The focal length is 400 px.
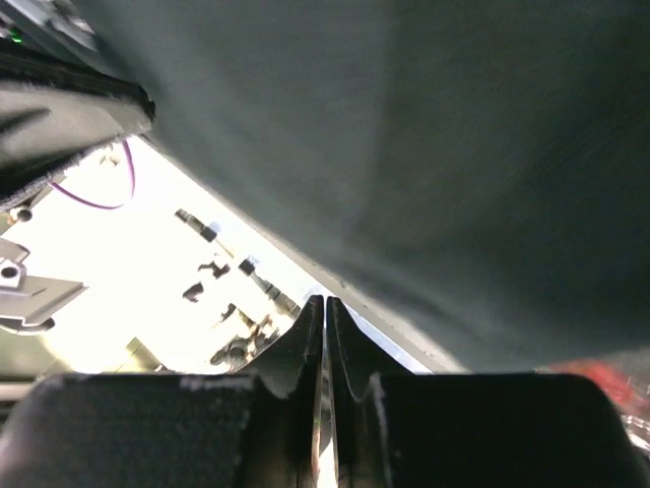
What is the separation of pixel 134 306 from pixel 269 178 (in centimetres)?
269.0

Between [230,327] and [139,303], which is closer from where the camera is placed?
[230,327]

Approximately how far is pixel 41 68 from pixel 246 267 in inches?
25.20

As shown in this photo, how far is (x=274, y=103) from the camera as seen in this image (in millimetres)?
130

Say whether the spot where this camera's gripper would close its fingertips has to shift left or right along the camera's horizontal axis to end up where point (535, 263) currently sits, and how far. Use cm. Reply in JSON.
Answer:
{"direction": "right", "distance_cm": 5.5}

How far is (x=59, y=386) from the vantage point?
0.033 m

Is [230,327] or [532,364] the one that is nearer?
[532,364]

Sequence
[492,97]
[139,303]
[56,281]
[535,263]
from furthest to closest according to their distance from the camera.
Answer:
[139,303] > [56,281] > [535,263] > [492,97]

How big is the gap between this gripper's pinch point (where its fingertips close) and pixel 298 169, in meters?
0.053

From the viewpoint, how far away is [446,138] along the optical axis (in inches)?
3.42

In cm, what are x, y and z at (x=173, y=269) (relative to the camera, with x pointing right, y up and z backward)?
(-104.0, -14.3, -264.6)

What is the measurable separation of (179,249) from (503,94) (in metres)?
2.822

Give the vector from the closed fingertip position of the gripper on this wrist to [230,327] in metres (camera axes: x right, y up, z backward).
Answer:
(-0.255, -0.186, -0.881)

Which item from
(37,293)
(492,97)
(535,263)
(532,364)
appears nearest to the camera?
(492,97)

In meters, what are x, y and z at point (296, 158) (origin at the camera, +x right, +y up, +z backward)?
(-0.013, 0.034, -0.152)

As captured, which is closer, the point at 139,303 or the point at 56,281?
the point at 56,281

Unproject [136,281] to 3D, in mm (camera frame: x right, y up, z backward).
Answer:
(-1255, -213, -2578)

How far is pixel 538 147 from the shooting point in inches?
2.83

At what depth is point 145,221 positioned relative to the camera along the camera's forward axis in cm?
266.3

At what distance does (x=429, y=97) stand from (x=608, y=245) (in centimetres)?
4.7

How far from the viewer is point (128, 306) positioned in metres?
2.532

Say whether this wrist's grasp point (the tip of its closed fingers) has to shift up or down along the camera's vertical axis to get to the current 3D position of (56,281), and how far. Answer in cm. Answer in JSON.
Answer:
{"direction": "down", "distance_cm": 6.0}

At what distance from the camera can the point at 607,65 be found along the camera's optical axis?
53mm

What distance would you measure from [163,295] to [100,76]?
2659mm

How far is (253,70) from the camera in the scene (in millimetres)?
123

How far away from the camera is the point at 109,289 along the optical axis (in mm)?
2530

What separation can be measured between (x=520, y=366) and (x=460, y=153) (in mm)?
118
